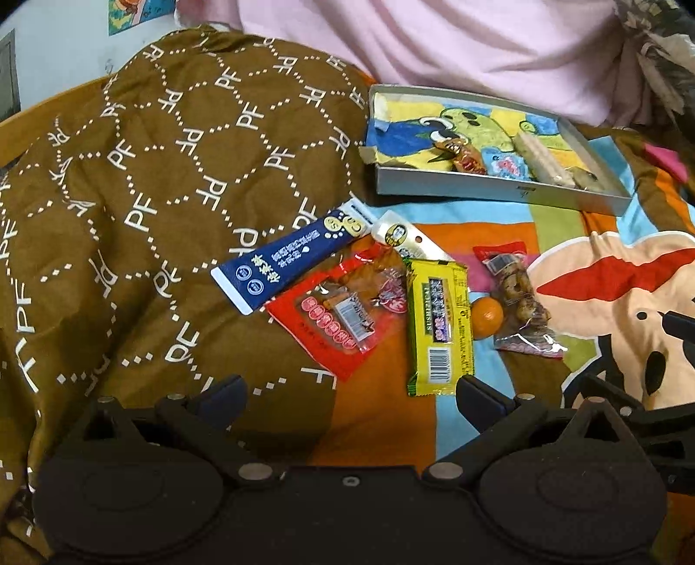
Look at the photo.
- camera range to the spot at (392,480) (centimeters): 5.8
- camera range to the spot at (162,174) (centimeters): 26.0
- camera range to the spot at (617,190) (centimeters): 32.3
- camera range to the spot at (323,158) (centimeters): 30.4
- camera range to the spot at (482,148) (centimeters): 36.8
